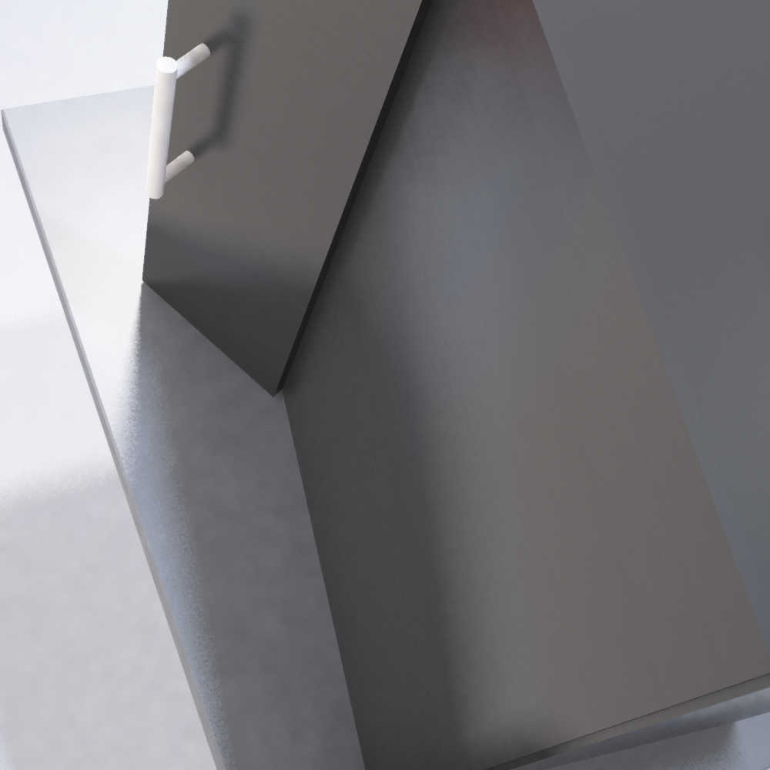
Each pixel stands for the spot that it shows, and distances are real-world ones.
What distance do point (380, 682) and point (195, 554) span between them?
0.17 metres

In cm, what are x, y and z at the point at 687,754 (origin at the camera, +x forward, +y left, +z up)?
(81.2, -22.3, -27.2)

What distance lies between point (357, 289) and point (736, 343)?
31.4cm

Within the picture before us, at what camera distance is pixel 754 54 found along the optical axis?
0.42 metres

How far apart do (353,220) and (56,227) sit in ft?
1.10

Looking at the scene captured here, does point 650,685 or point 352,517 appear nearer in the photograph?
point 650,685

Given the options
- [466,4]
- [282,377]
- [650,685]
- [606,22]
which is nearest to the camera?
[650,685]

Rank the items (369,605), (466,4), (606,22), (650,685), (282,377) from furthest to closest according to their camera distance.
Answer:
(282,377) → (369,605) → (466,4) → (606,22) → (650,685)

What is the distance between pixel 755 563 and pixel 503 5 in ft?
0.75

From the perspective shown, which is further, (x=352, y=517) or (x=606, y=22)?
(x=352, y=517)

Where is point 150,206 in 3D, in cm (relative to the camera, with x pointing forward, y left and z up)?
(77.0, 16.4, 12.5)

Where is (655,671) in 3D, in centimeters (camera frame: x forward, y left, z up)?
(37.3, -9.2, -9.7)

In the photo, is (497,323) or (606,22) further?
(497,323)

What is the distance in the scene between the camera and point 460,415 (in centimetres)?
51.3

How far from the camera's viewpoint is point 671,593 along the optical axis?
35.8 cm

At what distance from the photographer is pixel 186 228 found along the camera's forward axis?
0.76 meters

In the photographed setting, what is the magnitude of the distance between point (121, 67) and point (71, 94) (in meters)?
0.10

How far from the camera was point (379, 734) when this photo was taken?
706mm

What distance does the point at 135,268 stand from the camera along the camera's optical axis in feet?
2.85

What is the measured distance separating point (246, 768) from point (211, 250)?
349 mm

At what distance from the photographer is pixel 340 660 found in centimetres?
77.9

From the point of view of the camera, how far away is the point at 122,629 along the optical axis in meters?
1.49

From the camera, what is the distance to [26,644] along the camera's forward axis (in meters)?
1.45
